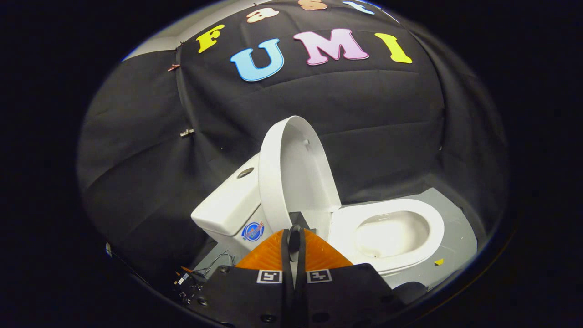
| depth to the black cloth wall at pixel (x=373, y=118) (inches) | 27.4 |
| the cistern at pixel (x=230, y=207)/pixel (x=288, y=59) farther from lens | pixel (x=288, y=59) |
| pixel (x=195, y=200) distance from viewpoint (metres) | 0.913 |
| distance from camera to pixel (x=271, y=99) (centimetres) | 73.1 |
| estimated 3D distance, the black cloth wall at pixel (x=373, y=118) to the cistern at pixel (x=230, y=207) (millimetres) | 819 |
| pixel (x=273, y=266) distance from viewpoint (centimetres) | 7.4 |
